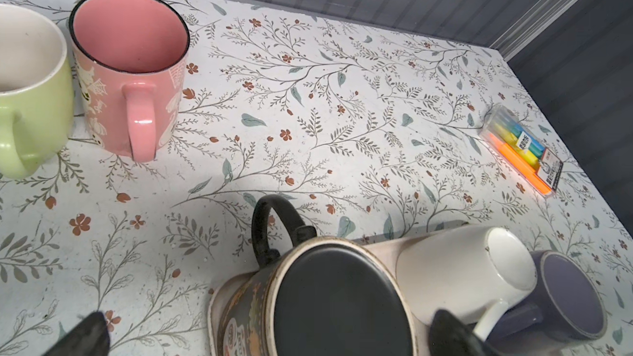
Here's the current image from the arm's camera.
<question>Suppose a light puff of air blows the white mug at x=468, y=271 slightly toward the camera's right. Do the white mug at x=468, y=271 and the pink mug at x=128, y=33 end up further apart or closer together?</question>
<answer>Further apart.</answer>
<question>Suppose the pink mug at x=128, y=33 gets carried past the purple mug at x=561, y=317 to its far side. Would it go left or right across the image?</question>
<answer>Right.</answer>
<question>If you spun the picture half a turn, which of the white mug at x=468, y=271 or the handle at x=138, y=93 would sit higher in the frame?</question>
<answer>The white mug.</answer>
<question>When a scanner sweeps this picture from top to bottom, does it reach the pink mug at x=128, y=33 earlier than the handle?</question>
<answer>Yes.</answer>
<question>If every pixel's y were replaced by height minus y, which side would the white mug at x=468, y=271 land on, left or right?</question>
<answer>Right.</answer>
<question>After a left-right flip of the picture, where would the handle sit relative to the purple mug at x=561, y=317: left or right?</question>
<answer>Right.</answer>
